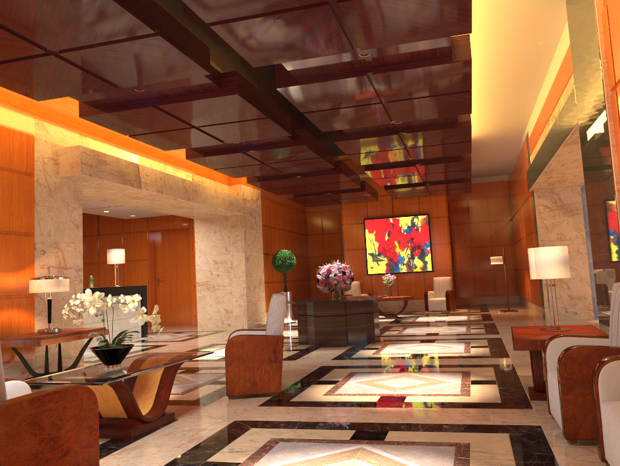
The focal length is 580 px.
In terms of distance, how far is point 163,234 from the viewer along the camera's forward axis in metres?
16.5

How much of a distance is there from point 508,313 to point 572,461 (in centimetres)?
1171

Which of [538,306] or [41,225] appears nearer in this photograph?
[41,225]

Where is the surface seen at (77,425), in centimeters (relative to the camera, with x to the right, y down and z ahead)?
(-123, 101, 308)

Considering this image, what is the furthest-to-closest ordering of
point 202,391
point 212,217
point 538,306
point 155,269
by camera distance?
1. point 155,269
2. point 212,217
3. point 538,306
4. point 202,391

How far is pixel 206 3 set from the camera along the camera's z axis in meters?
4.51

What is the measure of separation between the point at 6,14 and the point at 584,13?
5418 millimetres

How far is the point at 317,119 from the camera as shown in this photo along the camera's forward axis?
8028 mm

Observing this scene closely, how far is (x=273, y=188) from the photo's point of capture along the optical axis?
13886 mm

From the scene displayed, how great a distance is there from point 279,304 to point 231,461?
222 centimetres

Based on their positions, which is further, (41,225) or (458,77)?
(41,225)

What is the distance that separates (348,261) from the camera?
1816cm

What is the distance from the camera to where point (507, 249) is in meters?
19.0

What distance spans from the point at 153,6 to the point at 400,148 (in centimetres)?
594

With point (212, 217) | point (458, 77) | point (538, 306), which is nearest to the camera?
point (458, 77)

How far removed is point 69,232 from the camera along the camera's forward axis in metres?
8.45

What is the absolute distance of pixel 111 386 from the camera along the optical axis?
4.25m

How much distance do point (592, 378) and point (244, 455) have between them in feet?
6.97

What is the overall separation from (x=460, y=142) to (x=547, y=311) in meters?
4.51

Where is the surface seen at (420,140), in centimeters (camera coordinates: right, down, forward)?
(183, -153, 960)

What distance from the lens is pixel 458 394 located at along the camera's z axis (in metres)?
5.30

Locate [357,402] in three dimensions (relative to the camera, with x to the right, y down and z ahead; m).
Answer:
(0.42, 1.48, 5.15)

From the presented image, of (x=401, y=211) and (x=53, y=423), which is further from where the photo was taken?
(x=401, y=211)
